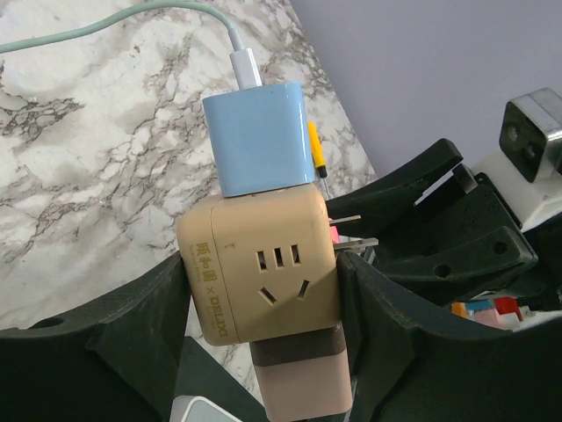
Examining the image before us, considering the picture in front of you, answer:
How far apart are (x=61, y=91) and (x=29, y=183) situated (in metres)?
0.09

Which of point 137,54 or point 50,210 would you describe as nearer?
point 50,210

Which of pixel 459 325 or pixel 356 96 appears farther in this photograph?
pixel 356 96

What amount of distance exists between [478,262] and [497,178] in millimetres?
67

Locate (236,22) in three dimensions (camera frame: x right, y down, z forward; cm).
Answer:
(-7.3, -29.5, 52.3)

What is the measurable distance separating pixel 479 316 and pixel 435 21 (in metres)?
0.81

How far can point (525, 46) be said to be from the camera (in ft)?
1.99

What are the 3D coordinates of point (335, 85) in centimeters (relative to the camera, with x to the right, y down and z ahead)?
(11.5, -28.8, 76.3)

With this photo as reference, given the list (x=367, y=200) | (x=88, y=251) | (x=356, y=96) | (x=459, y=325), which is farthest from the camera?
(x=356, y=96)

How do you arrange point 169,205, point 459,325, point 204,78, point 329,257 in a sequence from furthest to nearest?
1. point 204,78
2. point 169,205
3. point 329,257
4. point 459,325

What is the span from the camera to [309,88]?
655 millimetres

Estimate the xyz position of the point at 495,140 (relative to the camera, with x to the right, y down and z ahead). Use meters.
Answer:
(0.431, -0.152, 0.693)

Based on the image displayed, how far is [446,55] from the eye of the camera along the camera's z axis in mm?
659

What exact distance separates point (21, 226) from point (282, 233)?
21.4 centimetres

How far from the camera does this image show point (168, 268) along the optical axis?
11.8 centimetres

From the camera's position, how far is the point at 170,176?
348mm

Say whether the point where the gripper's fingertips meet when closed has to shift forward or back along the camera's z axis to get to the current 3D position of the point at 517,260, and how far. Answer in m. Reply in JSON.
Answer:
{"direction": "forward", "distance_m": 0.031}

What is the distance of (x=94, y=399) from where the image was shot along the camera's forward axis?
0.225ft

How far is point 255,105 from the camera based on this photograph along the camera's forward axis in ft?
0.44

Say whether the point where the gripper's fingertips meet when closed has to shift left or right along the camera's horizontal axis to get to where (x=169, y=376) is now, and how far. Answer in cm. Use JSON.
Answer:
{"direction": "left", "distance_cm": 3.1}

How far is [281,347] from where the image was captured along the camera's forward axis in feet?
0.47

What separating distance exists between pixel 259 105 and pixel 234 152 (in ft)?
0.07

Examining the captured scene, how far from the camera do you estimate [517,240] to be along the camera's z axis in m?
0.19

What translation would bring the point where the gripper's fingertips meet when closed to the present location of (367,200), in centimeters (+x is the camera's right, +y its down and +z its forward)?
(6.6, -2.9, 9.6)

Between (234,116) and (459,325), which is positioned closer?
(459,325)

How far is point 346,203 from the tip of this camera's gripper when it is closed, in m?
0.11

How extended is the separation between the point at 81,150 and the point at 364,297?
0.27m
